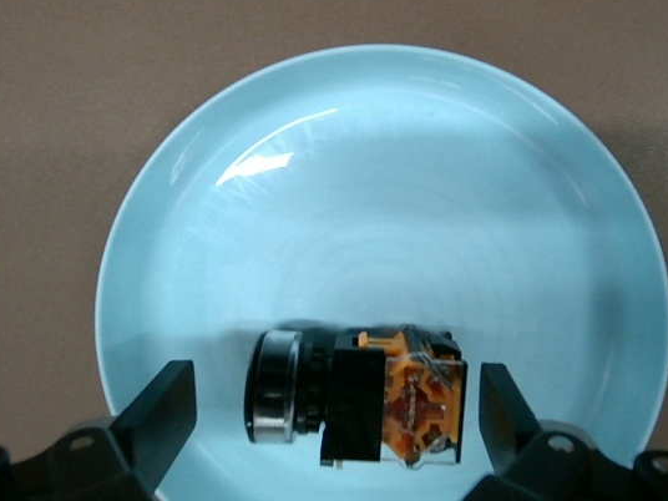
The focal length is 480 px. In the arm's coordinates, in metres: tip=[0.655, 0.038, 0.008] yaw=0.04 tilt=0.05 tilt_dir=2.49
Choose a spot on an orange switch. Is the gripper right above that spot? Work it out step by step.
Orange switch: pixel (358, 411)
Spot straight below the gripper: (337, 389)
Error right in the picture ~ 0.008 m
Error up in the picture ~ 0.002 m
Picture right, in the arm's axes = (cos(yaw), sin(yaw)) = (cos(0.04), sin(0.04)) = (0.999, 0.040)
Picture up, in the arm's axes = (-sin(yaw), cos(yaw)) = (-0.040, 0.999)
Move = error right * picture right + error up * picture up = 0.008 * (0.999, 0.040) + 0.002 * (-0.040, 0.999) = (0.008, 0.002) m
Goal = tip + move = (0.655, 0.038) + (0.008, 0.002) = (0.663, 0.040) m
Length of the move = sqrt(0.008**2 + 0.002**2) = 0.008 m
Lined up (within 0.02 m)? 0.008 < 0.02, so yes
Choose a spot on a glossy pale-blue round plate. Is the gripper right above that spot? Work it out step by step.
Glossy pale-blue round plate: pixel (376, 191)
Spot straight below the gripper: (337, 389)
Error right in the picture ~ 0.015 m
Error up in the picture ~ 0.067 m
Picture right, in the arm's axes = (cos(yaw), sin(yaw)) = (cos(0.04), sin(0.04)) = (0.999, 0.040)
Picture up, in the arm's axes = (-sin(yaw), cos(yaw)) = (-0.040, 0.999)
Move = error right * picture right + error up * picture up = 0.015 * (0.999, 0.040) + 0.067 * (-0.040, 0.999) = (0.012, 0.068) m
Goal = tip + move = (0.655, 0.038) + (0.012, 0.068) = (0.667, 0.106) m
Length of the move = sqrt(0.012**2 + 0.068**2) = 0.069 m
Lined up (within 0.02 m)? 0.069 >= 0.02, so no
